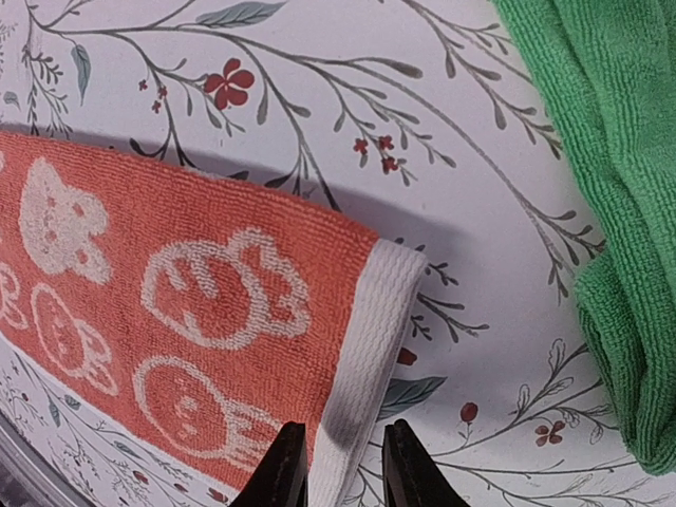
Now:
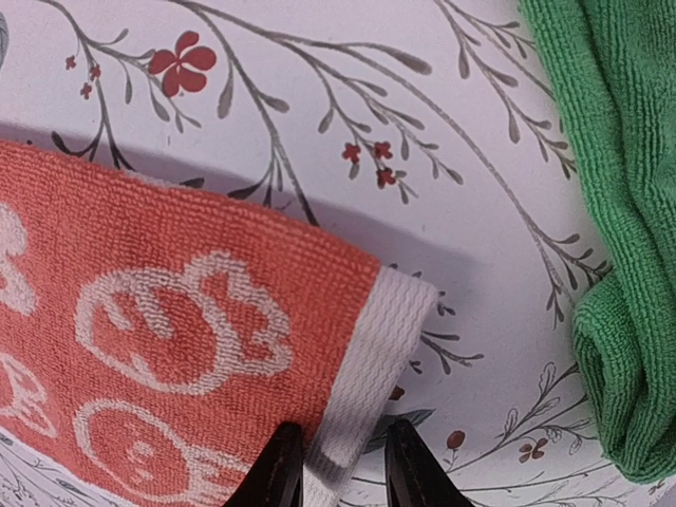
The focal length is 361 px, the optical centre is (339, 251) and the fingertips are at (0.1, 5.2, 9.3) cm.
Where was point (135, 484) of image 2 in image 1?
[181, 439]
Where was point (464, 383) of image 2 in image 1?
[472, 353]
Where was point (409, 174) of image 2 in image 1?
[408, 161]
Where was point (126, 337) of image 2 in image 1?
[181, 296]
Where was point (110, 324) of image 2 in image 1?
[169, 286]
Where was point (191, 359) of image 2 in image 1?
[230, 317]
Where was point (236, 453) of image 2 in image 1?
[265, 408]
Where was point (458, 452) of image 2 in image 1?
[472, 426]
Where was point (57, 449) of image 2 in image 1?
[117, 406]
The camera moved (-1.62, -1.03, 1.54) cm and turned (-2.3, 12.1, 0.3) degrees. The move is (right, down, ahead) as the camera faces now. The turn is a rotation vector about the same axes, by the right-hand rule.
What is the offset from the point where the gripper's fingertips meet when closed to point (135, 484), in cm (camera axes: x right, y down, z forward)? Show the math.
Match in image 1: (181, 439)
Lens distortion: too large to triangulate
Estimated depth ≈ 9.7 cm
Right of the camera ≈ -7.4 cm
Down from the camera ≈ 8.4 cm
Offset = (right, down, depth) - fingertips = (-7.4, 8.4, 9.7) - (0.1, 5.2, 9.3) = (-7.5, 3.2, 0.4) cm
Between the fingers? no
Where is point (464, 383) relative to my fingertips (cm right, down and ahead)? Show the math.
Match in image 1: (472, 353)
Lens distortion: significant, but it mostly cancels in the depth
Corrected for the turn = (472, 353) rotated by (2.3, -12.1, -0.3) degrees = (390, 332)
Shift in x = 390 - 464 = -74 px
Pixels from centre = 390 - 339 = 51 px
Depth = (focal length · move right - pixels from centre · move ahead) / shift = (361 · (-1.62) - 51 · 1.54) / (-74) = (-584.82 - 78.54) / (-74) = -663.36 / (-74) = 9.0 cm
Right of the camera ≈ 3.4 cm
Down from the camera ≈ 3.6 cm
Offset = (right, down, depth) - fingertips = (3.4, 3.6, 9.0) - (0.1, 5.2, 9.3) = (3.3, -1.6, -0.3) cm
Between the fingers? maybe
